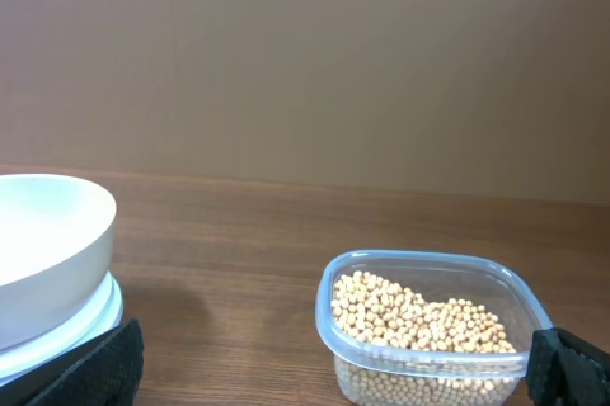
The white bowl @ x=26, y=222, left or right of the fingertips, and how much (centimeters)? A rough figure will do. To be in line with the white bowl @ x=26, y=222, the fingertips should slide 27 cm to the left.
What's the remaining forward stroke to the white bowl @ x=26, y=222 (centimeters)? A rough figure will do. The forward distance from the fingertips along the gripper's pointing direction to the white bowl @ x=26, y=222 is 23 cm.
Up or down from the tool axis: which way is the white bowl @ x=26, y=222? In the gripper's frame, the vertical direction toward the white bowl @ x=26, y=222 is down.
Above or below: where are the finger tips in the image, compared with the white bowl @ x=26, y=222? In the image, the finger tips are below the white bowl @ x=26, y=222.
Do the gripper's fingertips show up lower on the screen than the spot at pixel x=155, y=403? No.
